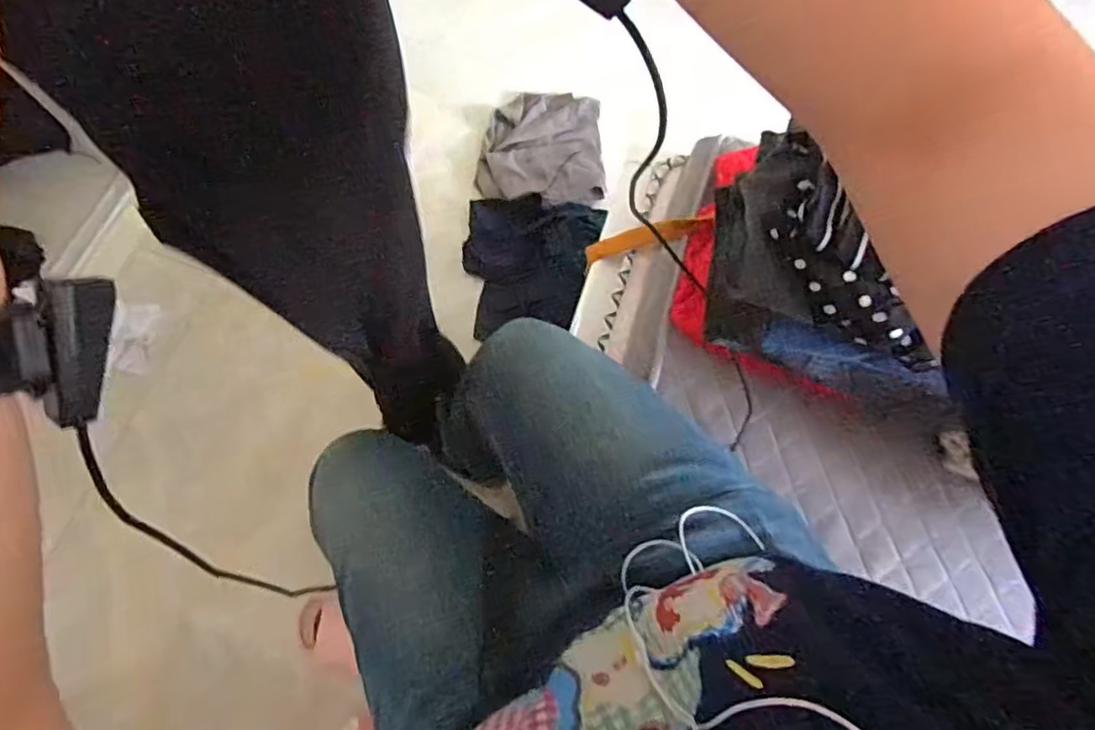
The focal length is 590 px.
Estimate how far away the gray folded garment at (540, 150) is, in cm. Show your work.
Endpoints: (476, 169), (605, 169)
Actual span ≈ 30.6 cm
Apparent span = 605 - 476 = 129 px
Depth = focal length * actual span / apparent span = 590 * 30.6 / 129 = 140.0 cm
